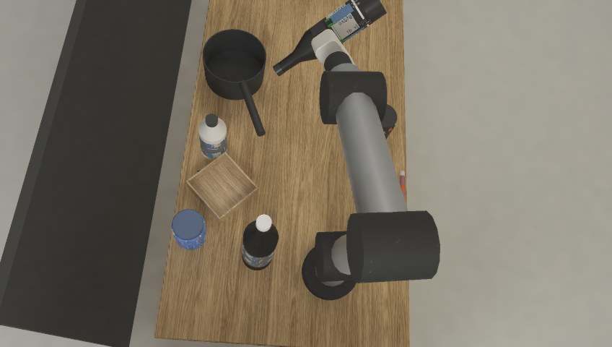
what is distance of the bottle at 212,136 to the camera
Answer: 1.20 metres
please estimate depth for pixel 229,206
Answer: 1.27 metres
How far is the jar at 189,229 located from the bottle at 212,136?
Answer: 0.23 metres
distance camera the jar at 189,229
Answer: 1.13 metres
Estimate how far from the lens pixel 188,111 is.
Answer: 2.17 metres
